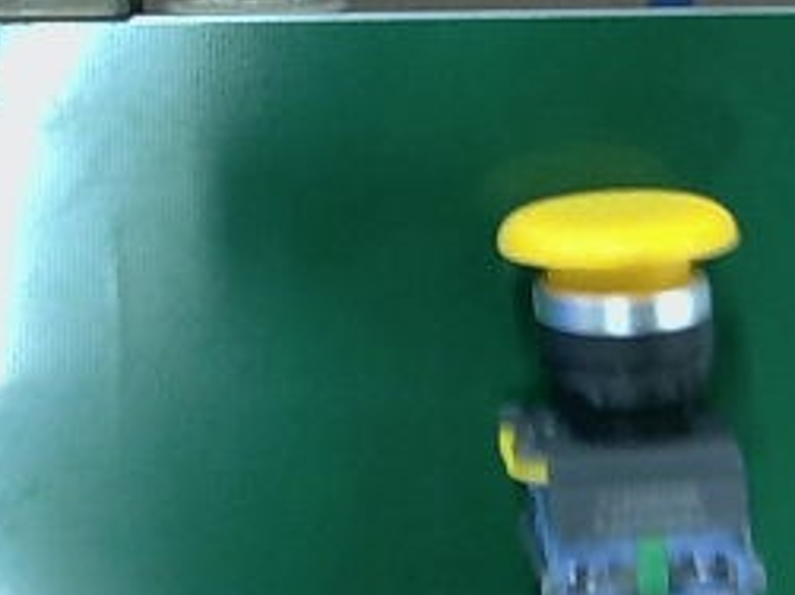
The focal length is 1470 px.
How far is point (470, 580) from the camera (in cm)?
27.4
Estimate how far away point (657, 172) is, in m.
0.27
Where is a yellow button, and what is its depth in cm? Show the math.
Location: (619, 238)
Edges: (498, 242), (736, 242)
Apparent size = 736 − 498 = 238 px
True size ≈ 4.2 cm
Depth = focal length × true size ÷ apparent size = 1470 × 4.2 ÷ 238 = 25.9 cm
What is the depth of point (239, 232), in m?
0.27
